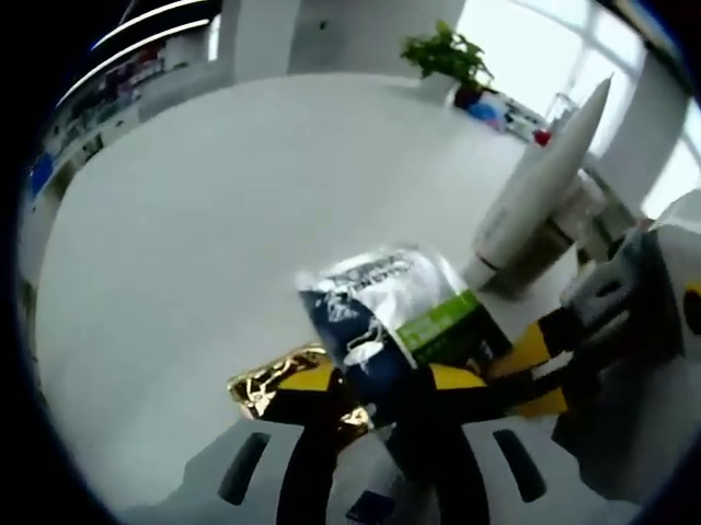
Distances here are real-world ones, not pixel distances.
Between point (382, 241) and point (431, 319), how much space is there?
0.250 feet

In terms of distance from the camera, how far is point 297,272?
0.518ft

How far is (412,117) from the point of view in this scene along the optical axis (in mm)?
451

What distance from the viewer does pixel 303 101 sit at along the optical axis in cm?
41.8

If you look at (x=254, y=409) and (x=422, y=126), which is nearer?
(x=254, y=409)

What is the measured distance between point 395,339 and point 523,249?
10.7 cm

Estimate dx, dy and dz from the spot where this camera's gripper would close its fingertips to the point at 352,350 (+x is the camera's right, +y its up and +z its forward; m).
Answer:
(-0.010, 0.003, 0.007)

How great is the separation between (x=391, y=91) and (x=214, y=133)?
2.176 feet

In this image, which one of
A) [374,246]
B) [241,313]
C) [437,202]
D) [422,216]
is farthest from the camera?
[437,202]

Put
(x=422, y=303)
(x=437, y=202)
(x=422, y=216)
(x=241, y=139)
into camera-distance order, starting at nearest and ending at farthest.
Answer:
(x=422, y=303)
(x=422, y=216)
(x=437, y=202)
(x=241, y=139)

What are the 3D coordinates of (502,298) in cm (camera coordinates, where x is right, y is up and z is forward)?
(11.2, -2.5, 18.0)

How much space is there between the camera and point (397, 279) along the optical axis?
16.7 cm

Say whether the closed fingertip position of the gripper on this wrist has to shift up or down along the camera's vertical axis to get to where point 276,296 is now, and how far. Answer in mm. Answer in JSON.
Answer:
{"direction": "up", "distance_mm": 32}

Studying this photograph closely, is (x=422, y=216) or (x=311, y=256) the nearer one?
(x=311, y=256)

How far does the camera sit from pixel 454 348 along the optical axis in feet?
0.46

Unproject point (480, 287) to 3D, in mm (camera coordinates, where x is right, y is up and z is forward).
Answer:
(87, -15, 177)

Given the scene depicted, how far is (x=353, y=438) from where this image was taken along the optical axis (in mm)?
101

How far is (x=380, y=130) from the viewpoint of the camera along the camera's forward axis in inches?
13.83

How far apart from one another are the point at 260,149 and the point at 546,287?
38.7cm

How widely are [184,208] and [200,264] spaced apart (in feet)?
0.28

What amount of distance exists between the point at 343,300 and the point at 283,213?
0.324 feet

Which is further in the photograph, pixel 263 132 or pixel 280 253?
pixel 263 132

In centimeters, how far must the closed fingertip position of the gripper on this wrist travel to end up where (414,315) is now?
4.5

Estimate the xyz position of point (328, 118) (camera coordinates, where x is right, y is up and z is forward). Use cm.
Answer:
(-8.2, 27.2, 35.1)

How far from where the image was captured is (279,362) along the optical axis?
12.0 cm

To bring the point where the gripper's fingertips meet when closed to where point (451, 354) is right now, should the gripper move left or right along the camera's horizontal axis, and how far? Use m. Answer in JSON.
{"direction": "right", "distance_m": 0.053}

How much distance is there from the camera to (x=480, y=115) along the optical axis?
666 millimetres
